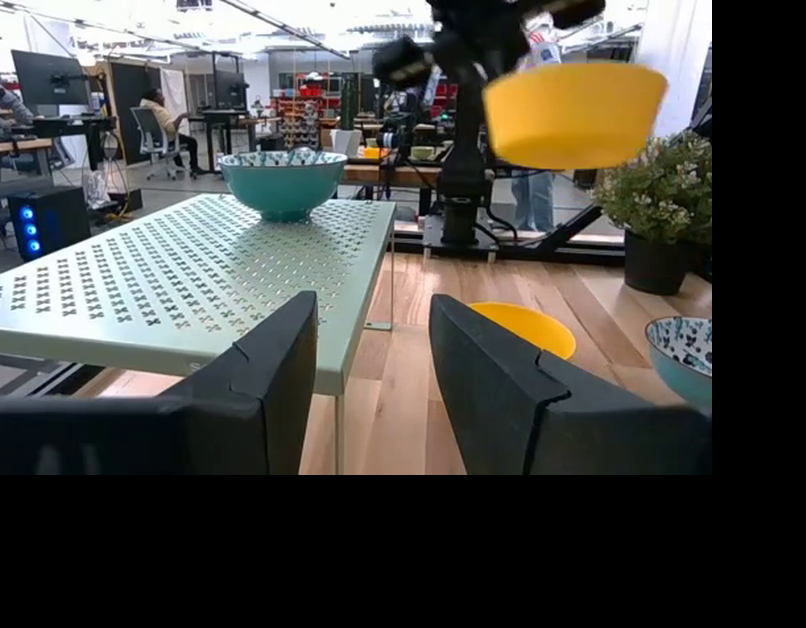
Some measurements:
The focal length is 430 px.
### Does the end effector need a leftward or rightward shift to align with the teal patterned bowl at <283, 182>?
left

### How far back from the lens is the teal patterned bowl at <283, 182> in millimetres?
370

